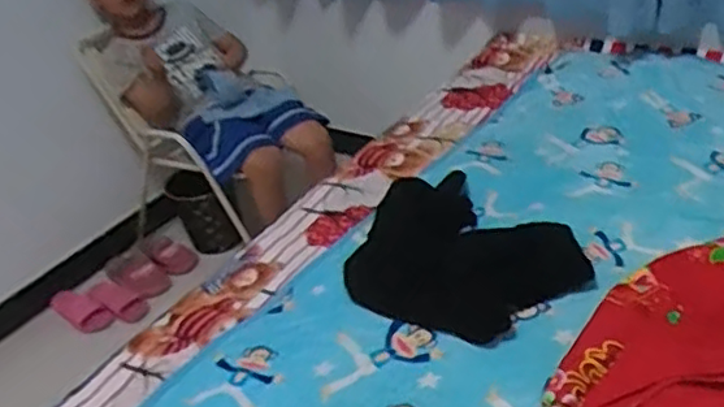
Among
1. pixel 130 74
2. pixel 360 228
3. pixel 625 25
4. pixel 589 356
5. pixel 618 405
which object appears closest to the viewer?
pixel 618 405

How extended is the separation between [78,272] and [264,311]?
154.9cm

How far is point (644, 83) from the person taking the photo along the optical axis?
190.2 cm

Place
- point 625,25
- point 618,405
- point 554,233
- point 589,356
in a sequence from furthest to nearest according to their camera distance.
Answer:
point 625,25
point 554,233
point 589,356
point 618,405

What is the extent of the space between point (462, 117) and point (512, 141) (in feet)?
0.71

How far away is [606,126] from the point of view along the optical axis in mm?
1752

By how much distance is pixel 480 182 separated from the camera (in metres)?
1.59

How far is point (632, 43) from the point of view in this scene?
209.4 centimetres

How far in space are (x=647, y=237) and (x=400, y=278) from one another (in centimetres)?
47.6

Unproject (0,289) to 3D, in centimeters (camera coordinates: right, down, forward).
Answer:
(-114.8, 28.4, 255.9)

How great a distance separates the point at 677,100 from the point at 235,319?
1190mm

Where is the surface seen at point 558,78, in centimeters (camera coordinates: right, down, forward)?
(53.4, -33.9, 198.4)

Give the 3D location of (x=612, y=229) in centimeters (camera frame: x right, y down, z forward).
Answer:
(48.8, 4.9, 138.8)

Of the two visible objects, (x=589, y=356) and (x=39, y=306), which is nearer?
(x=589, y=356)

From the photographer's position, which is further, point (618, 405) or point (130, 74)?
point (130, 74)

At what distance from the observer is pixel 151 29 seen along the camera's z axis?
2.64 meters

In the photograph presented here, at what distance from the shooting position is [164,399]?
4.134 ft

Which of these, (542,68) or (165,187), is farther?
(165,187)

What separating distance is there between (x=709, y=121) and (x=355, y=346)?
1024 mm

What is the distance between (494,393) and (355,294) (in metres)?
0.37

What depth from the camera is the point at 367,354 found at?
1234mm

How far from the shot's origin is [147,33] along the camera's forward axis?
8.838ft

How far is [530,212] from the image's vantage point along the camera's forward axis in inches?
58.21
